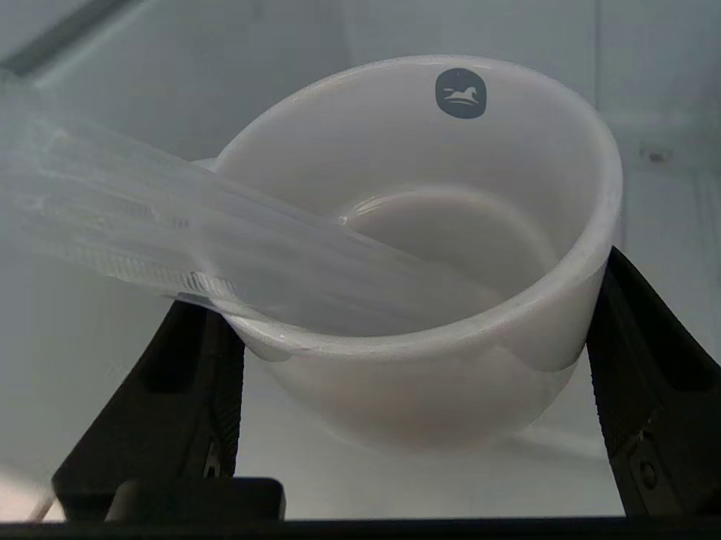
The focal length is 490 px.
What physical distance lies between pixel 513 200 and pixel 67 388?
259 millimetres

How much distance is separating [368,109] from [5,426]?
10.51 inches

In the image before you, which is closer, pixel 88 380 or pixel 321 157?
pixel 321 157

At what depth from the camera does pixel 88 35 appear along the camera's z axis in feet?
0.867

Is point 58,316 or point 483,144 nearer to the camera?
point 483,144

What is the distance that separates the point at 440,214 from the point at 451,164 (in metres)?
0.014

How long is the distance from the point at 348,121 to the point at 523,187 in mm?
47

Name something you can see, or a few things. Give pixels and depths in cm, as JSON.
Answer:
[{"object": "cup", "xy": [429, 247], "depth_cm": 13.4}]

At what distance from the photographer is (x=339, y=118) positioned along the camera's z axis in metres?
0.121

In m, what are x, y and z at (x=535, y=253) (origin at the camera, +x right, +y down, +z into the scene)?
(0.044, -0.004, 0.121)

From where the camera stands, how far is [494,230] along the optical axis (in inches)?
5.07

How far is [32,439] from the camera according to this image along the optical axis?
0.823 feet

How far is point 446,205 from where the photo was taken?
0.134 m

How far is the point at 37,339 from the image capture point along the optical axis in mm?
297

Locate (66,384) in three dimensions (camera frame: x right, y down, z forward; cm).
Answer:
(-16.2, 6.3, 26.9)

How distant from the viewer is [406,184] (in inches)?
5.34

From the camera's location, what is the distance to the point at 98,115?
0.953 feet
